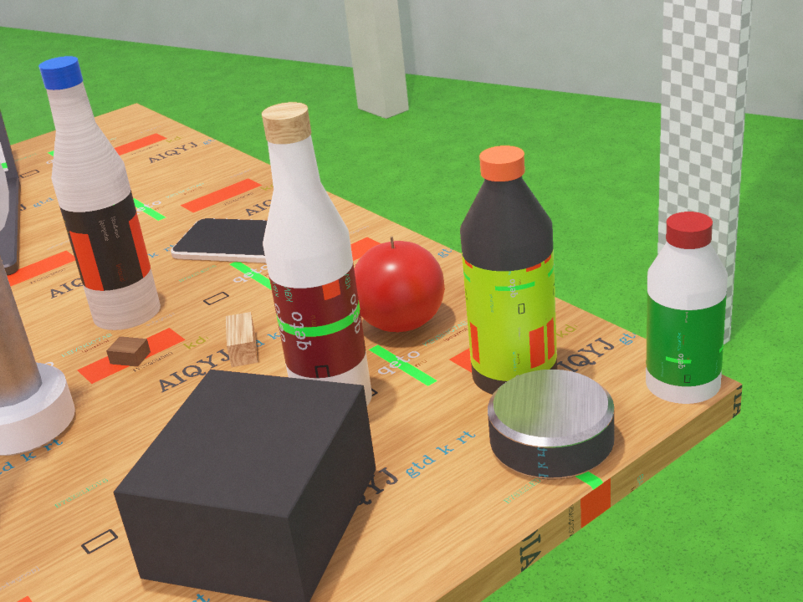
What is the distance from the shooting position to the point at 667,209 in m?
2.080

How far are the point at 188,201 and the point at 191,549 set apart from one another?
22.98 inches

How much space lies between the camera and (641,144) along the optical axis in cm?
301.2

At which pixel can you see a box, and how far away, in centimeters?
(249, 486), 61.7 centimeters

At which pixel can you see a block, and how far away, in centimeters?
(128, 351), 87.1 centimeters

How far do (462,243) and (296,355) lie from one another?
0.142 meters

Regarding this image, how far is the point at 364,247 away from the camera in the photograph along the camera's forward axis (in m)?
1.014

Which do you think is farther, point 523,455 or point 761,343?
point 761,343

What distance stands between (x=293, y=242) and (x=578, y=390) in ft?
0.716

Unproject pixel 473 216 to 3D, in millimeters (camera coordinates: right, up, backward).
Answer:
(50, 59, -734)

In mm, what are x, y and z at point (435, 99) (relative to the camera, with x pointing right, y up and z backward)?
(111, 659, -3488)

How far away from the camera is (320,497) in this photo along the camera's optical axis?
63.7 cm

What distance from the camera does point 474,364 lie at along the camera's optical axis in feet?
2.606

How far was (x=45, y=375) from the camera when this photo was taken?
2.664ft

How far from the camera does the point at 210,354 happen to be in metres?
0.879

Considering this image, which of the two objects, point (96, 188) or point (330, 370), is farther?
point (96, 188)

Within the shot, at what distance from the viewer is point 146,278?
92.7 centimetres

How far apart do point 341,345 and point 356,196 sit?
2176mm
